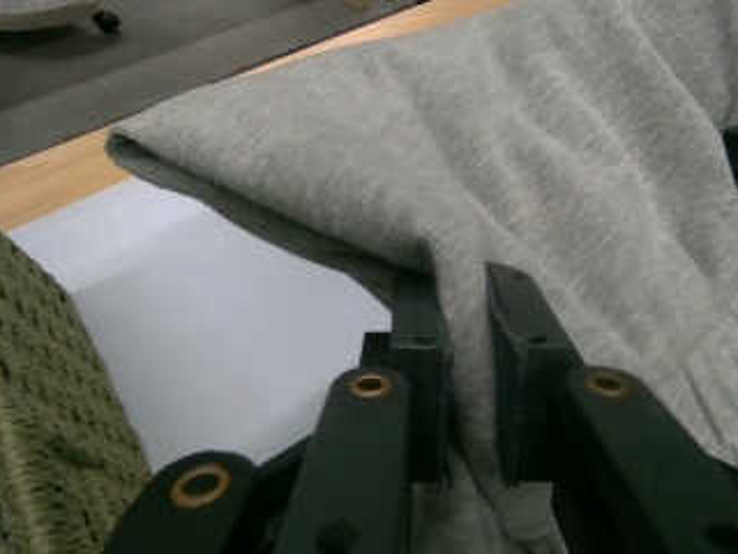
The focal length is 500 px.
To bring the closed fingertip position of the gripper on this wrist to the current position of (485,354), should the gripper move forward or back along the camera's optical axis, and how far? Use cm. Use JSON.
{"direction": "back", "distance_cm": 2.2}

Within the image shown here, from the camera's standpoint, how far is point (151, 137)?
10.2 cm

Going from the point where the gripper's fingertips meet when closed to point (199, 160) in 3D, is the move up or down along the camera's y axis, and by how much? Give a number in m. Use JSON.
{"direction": "up", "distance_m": 0.030}

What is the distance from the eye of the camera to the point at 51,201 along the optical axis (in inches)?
16.02

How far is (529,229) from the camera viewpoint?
12.9 centimetres

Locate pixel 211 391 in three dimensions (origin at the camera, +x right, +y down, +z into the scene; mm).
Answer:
(-90, 66, 296)

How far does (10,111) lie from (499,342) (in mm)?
1664

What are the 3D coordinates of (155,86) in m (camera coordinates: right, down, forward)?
(-0.586, -0.527, 1.429)

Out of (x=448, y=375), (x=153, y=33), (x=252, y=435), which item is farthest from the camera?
(x=153, y=33)

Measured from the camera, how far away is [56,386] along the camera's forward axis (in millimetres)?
216

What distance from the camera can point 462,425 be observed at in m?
0.087

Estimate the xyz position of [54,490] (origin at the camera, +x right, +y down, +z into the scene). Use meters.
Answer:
(-0.099, 0.068, 0.166)

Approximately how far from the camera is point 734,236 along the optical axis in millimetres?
157

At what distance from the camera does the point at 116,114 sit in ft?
4.476

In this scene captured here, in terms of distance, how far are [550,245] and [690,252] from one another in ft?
0.196

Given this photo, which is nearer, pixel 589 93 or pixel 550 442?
pixel 550 442

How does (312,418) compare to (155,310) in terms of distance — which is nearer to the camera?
(312,418)

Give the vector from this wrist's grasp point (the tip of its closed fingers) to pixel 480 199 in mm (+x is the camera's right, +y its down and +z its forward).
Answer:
(11, -28, 16)

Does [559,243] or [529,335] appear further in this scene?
[559,243]

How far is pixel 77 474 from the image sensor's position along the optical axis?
7.38 inches

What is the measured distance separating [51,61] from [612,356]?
70.79 inches

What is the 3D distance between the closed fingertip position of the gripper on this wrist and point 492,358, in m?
0.024

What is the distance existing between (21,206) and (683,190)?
44.5 centimetres

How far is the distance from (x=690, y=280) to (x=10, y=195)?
0.466 m

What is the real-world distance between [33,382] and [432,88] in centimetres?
18.0

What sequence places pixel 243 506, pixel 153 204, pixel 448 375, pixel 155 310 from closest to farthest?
pixel 243 506
pixel 448 375
pixel 155 310
pixel 153 204

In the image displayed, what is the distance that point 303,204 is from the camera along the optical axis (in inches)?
3.66
